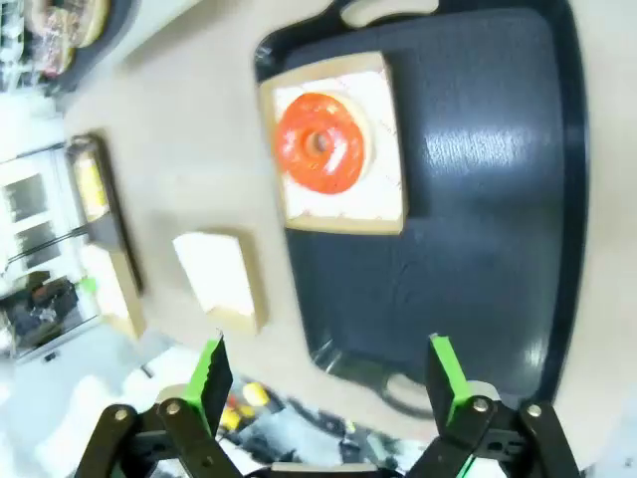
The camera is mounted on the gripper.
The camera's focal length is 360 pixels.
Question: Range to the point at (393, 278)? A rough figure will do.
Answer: Relative to the camera, the point at (393, 278) sits at a depth of 35 cm.

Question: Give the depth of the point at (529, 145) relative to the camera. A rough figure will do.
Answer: Relative to the camera, the point at (529, 145) sits at a depth of 23 cm.

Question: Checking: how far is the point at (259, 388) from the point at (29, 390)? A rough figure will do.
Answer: distance from the point at (259, 388) to the point at (29, 390) is roughly 393 cm

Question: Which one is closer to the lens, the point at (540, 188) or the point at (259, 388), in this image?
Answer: In this photo, of the point at (540, 188) and the point at (259, 388), the one closer to the camera is the point at (540, 188).

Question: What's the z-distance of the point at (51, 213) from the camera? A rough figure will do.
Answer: Seen from the camera, the point at (51, 213) lies at a depth of 324 cm.

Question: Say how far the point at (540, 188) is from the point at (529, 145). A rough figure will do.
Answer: The Euclidean distance from the point at (540, 188) to the point at (529, 145) measures 3 cm.

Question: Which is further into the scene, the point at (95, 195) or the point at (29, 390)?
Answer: Given the point at (95, 195) and the point at (29, 390), the farther one from the lens is the point at (29, 390).

